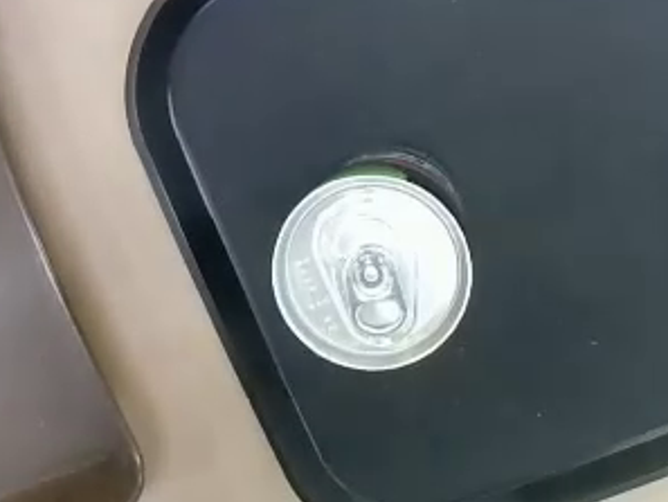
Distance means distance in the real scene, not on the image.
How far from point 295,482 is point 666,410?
16.4 centimetres

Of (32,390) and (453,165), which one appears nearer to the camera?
(453,165)

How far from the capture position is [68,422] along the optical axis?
1.167ft

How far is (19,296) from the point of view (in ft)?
1.137

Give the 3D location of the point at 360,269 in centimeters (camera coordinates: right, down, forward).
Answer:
(0.7, 0.5, 21.1)

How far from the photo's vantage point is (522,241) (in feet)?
1.045

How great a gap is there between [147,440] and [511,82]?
8.66 inches

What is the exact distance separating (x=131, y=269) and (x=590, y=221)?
7.50 inches

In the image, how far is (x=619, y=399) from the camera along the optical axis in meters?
0.326

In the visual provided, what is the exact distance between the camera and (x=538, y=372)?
0.328m

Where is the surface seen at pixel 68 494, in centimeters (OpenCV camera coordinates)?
(-12.6, 11.0, 35.6)

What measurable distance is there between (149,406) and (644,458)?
0.717 feet

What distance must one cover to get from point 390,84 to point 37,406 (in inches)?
8.35

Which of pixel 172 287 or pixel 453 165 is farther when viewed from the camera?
pixel 172 287

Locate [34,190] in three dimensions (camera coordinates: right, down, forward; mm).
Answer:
(-130, -28, 339)

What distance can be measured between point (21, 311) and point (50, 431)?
0.057 meters

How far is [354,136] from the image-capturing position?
1.046 feet

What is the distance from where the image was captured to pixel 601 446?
331 mm

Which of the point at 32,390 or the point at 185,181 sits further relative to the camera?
the point at 32,390

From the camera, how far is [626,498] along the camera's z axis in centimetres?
33.2

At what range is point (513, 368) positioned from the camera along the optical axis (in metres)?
0.329
